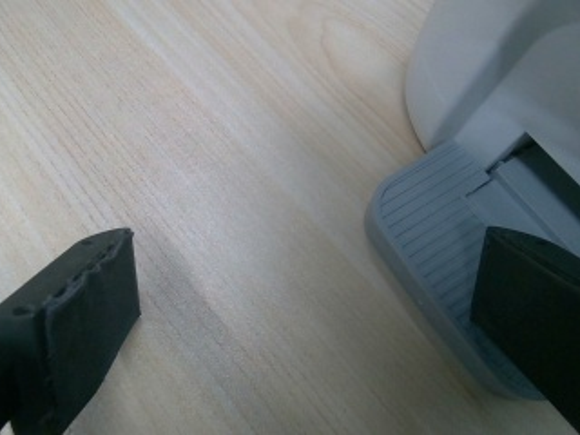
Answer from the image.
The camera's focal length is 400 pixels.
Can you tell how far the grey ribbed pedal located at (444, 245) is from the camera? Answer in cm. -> 11.2 centimeters
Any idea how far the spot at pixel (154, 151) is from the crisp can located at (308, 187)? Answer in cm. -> I can't answer that: there isn't a crisp can in the photo.
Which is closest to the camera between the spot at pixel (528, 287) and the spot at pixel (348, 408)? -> The spot at pixel (528, 287)
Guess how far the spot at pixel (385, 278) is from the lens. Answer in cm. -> 11.8 centimeters
